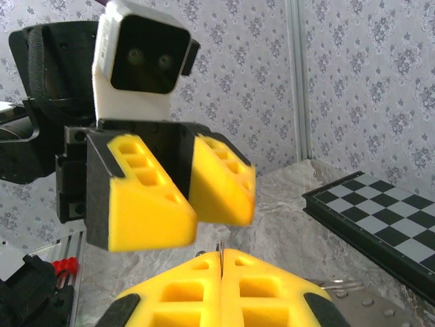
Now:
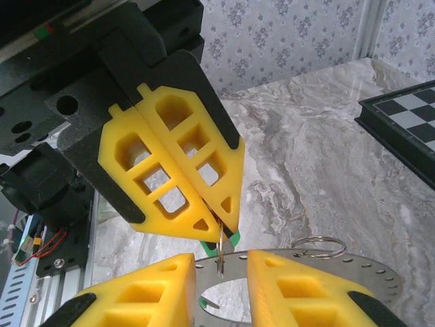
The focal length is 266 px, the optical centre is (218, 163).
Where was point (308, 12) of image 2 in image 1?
[254, 131]
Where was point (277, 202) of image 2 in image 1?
hidden
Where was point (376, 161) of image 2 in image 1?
[324, 242]
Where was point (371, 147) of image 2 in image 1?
[319, 231]
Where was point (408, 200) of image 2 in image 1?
[354, 273]
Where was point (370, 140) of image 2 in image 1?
[317, 226]
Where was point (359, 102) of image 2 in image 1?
[302, 195]
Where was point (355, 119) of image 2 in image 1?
[303, 209]
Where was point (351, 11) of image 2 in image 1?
[286, 128]
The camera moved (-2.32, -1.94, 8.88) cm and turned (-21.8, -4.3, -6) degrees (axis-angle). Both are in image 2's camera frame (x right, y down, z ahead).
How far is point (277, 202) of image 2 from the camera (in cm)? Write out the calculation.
In image 1: hidden, so can't triangulate
Depth ≈ 41.6 cm
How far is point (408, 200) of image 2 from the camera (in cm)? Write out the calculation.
In image 1: (354, 273)
Lens distortion: small
Corrected for the turn = (354, 273) rotated by (21.8, 4.3, 6) degrees = (360, 182)
Disparity in x = 360 - 408 = -48 px
Pixels from centre = 360 - 218 = 142 px
Depth = (focal length * move right - pixels from centre * move ahead) / disparity = (266 * (-2.32) - 142 * 8.88) / (-48) = (-617.12 - 1260.96) / (-48) = -1878.08 / (-48) = 39.1 cm
